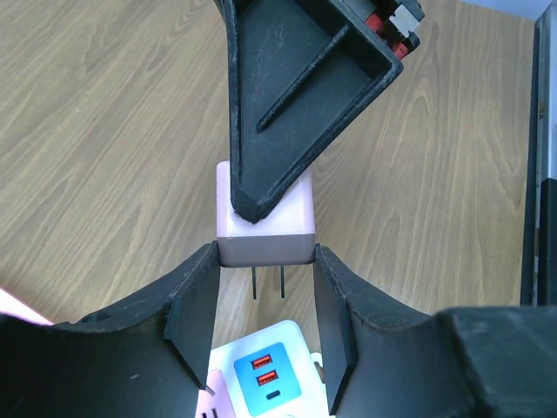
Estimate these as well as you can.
The spot at [145, 165] is how far from the camera? Tell me briefly.
Close to 30.9 cm.

What is the depth value of the spot at [401, 295]? Tell me briefly.
27.0 cm, roughly.

Of the spot at [482, 321] and the spot at [64, 81], which sits deeper in the scene? Answer in a sentence.
The farther one is the spot at [64, 81].

Can you tell how far the spot at [57, 212] is from the camera? Answer in a sentence.
The camera is 28.3 cm from the spot at [57, 212].

Give the 3D distance separating the spot at [401, 295] and the spot at [64, 81]. Answer in a sentence.
That's roughly 38.6 cm.

which of the spot at [266, 201] and the spot at [345, 221] does the camera see from farther away
Answer in a sentence.
The spot at [345, 221] is the more distant one.

